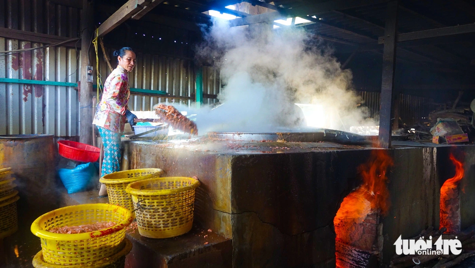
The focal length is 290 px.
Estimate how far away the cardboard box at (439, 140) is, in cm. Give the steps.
Endpoints: (432, 140), (446, 140)
Actual span: about 31.4 cm
Span in the image = 446 - 432 = 14 px
Depth = focal length * actual span / span in the image = 290 * 31.4 / 14 = 650.4 cm
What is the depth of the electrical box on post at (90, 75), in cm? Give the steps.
Endpoints: (89, 65), (89, 82)
Actual span: about 35.8 cm
Span in the image = 82 - 65 = 17 px
Depth = focal length * actual span / span in the image = 290 * 35.8 / 17 = 610.7 cm
